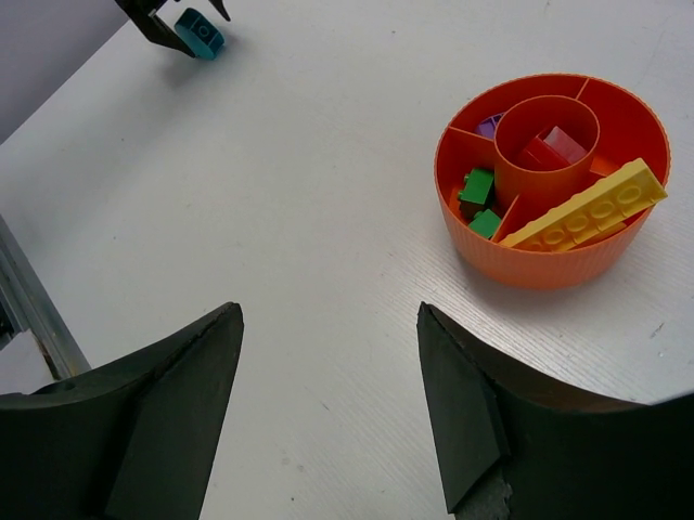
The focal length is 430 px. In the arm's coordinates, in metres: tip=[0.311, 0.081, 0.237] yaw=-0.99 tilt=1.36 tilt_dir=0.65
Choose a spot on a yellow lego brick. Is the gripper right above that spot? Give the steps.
Yellow lego brick: pixel (632, 189)
Spot straight below the gripper: (422, 406)
Offset right in the picture: about 0.149 m
Offset up in the picture: about 0.102 m
Picture right, in the arm's axes = (cos(yaw), sin(yaw)) = (cos(-0.99), sin(-0.99)) = (0.549, -0.836)
Picture up, in the arm's axes = (-sin(yaw), cos(yaw)) = (0.836, 0.549)
Move = offset right * picture right + offset up * picture up = 0.149 * (0.549, -0.836) + 0.102 * (0.836, 0.549) = (0.167, -0.069) m
New position = tip + move = (0.311, 0.081) + (0.167, -0.069) = (0.478, 0.012) m
Distance to move = sqrt(0.167^2 + (-0.069)^2) = 0.181 m
Lined up (within 0.02 m)? 0.181 >= 0.02, so no
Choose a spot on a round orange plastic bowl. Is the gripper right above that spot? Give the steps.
Round orange plastic bowl: pixel (632, 134)
Spot straight below the gripper: (422, 406)
Offset right in the picture: about 0.176 m
Offset up in the picture: about 0.169 m
Picture right, in the arm's axes = (cos(yaw), sin(yaw)) = (cos(-0.99), sin(-0.99)) = (0.549, -0.836)
Picture up, in the arm's axes = (-sin(yaw), cos(yaw)) = (0.836, 0.549)
Move = offset right * picture right + offset up * picture up = 0.176 * (0.549, -0.836) + 0.169 * (0.836, 0.549) = (0.238, -0.054) m
New position = tip + move = (0.311, 0.081) + (0.238, -0.054) = (0.549, 0.027) m
Distance to move = sqrt(0.238^2 + (-0.054)^2) = 0.244 m
Lined up (within 0.02 m)? 0.244 >= 0.02, so no
